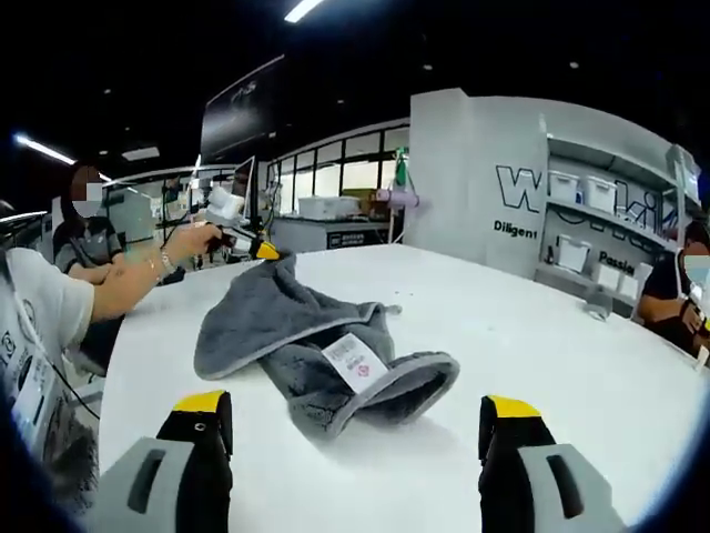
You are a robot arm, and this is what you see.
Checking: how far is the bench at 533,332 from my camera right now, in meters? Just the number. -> 0.371
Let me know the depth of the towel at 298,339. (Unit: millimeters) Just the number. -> 274
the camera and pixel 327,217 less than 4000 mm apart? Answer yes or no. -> Yes
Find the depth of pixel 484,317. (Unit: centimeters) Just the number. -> 43.7
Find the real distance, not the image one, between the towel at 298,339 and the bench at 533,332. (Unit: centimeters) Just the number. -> 44.1
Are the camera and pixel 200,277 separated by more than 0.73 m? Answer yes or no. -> No
